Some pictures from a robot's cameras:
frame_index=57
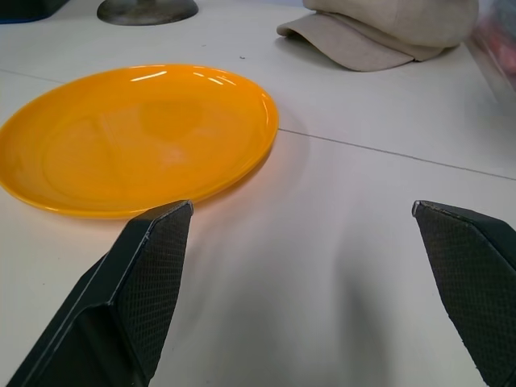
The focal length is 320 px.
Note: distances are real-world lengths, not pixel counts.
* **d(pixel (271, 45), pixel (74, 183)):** 33 centimetres
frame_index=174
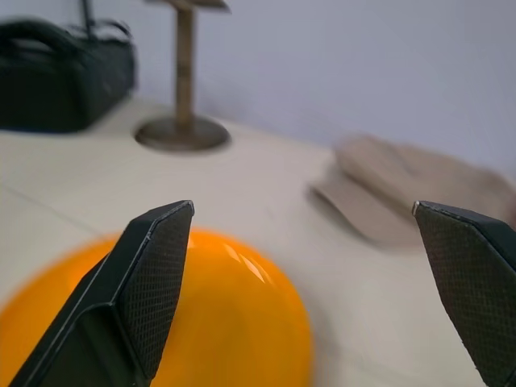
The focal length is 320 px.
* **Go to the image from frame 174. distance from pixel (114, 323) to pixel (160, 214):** 3 centimetres
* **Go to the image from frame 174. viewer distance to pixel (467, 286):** 8 centimetres
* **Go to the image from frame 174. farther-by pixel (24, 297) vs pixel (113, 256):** 14 centimetres
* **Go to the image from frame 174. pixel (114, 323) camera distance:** 6 centimetres
